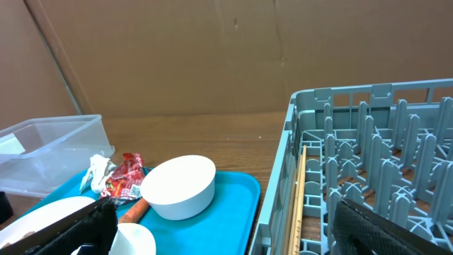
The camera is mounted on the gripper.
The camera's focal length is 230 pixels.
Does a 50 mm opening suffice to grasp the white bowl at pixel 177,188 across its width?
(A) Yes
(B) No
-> (B)
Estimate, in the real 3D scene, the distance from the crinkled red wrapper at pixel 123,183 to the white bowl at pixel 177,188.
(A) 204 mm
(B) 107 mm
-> (B)
